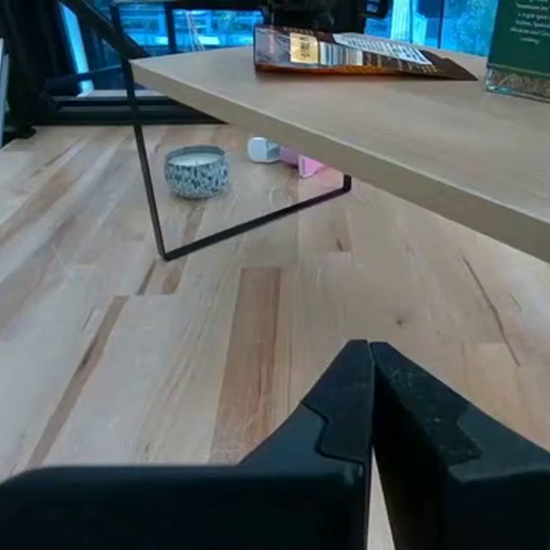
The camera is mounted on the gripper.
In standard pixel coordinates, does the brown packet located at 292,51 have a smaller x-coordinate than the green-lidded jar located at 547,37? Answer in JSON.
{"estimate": "yes"}

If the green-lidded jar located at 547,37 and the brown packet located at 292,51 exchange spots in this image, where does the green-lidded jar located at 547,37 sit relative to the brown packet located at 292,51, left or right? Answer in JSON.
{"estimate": "left"}

